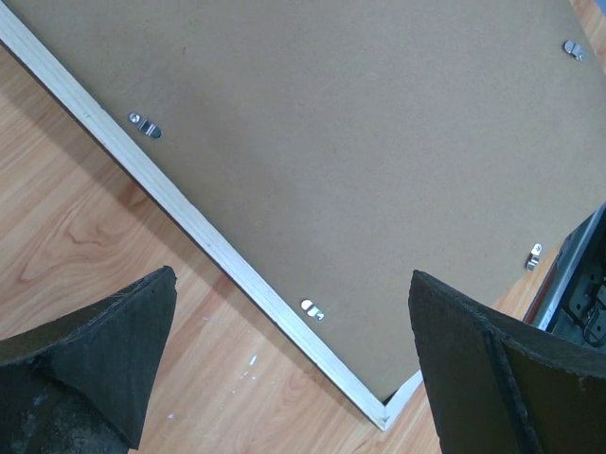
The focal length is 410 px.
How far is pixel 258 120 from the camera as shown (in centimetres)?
29.0

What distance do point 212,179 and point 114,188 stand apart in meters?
0.074

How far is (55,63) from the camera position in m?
0.231

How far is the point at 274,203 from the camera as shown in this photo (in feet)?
0.974

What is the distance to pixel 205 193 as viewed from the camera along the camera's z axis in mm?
274

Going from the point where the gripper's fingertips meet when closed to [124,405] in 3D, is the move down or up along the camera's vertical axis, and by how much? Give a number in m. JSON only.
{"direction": "down", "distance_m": 0.027}

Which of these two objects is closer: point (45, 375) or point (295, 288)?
point (45, 375)

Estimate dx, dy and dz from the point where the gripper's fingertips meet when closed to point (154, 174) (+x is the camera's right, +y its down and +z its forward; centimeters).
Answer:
(-8.9, -5.2, 10.6)

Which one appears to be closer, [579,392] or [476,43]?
[579,392]

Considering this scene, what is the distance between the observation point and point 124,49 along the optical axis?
0.256 m

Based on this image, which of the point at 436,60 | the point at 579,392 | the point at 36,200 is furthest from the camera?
the point at 436,60

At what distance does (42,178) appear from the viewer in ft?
0.889

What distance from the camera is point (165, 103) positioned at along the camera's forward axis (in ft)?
0.870

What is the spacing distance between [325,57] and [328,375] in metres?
0.240

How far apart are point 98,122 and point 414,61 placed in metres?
0.234

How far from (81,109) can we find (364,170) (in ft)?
0.647

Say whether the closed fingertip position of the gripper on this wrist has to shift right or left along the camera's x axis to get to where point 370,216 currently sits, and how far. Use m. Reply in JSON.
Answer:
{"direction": "right", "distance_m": 0.058}

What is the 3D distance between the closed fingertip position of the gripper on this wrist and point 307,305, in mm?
165

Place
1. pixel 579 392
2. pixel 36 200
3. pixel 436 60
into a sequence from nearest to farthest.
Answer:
pixel 579 392
pixel 36 200
pixel 436 60

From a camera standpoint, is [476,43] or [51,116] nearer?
[51,116]

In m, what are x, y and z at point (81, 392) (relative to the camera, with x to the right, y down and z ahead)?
(-0.045, 0.034, 0.082)

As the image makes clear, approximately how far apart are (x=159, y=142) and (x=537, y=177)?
0.309 m

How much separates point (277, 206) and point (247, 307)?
0.275 feet

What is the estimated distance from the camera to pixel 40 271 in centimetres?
26.6

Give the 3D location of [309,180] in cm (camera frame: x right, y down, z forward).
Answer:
(0.4, -3.5, 30.6)

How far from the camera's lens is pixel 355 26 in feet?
1.011

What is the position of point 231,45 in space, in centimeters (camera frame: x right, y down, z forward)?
(-5.0, -12.5, 28.1)
